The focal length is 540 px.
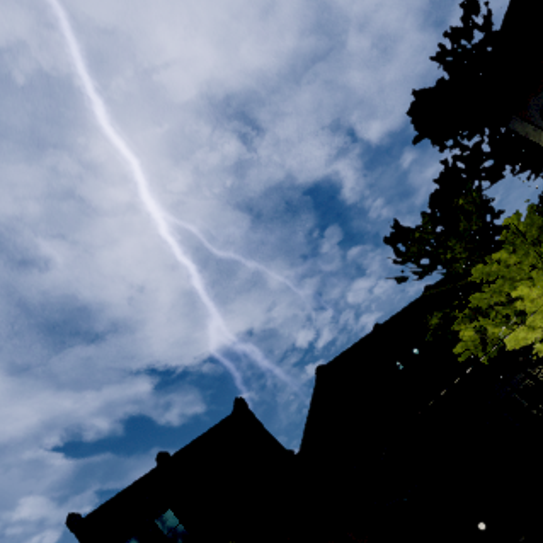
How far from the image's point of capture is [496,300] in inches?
569

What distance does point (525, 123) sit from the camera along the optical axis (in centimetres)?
1361

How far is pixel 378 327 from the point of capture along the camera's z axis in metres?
34.0

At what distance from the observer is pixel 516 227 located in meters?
13.8

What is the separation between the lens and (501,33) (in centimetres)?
1298
